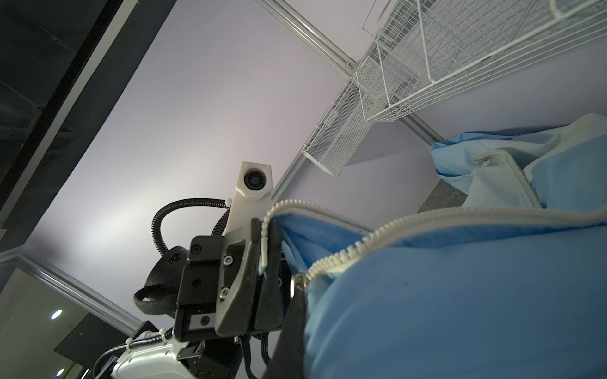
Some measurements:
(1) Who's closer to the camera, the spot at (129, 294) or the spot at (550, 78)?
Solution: the spot at (550, 78)
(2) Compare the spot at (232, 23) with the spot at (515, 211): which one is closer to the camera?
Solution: the spot at (515, 211)
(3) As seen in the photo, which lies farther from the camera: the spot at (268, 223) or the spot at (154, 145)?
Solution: the spot at (154, 145)
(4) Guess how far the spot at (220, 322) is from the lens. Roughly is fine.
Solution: 135 millimetres
